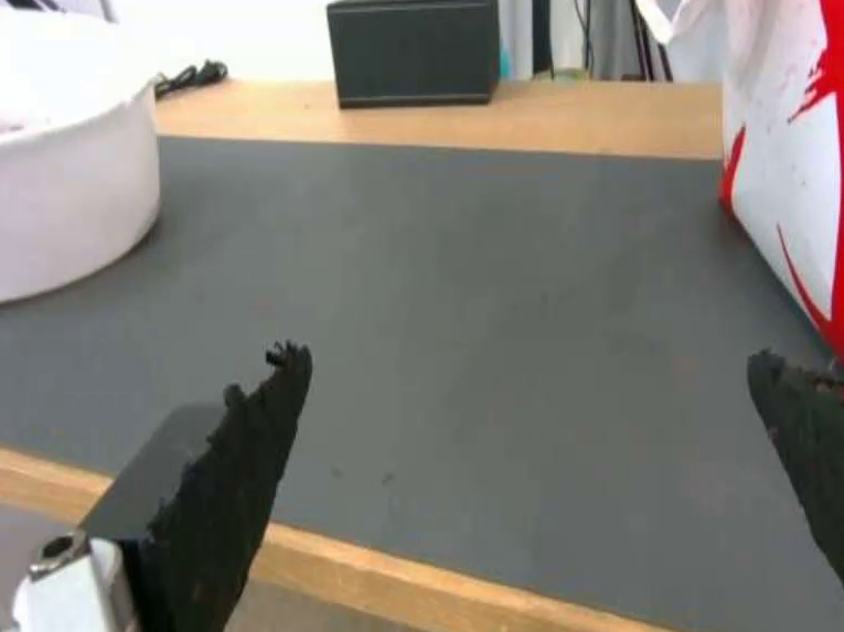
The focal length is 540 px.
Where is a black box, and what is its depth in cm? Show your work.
Position in the image: (408, 46)
Endpoints: (332, 51), (499, 43)
Span in pixels = sqrt((499 - 332)^2 + (51 - 43)^2) = 167 px
Physical span: about 21.2 cm
Distance = focal length * physical span / span in pixels = 540 * 21.2 / 167 = 68.6 cm
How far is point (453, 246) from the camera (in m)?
0.413
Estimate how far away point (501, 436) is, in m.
0.266
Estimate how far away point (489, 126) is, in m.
0.623
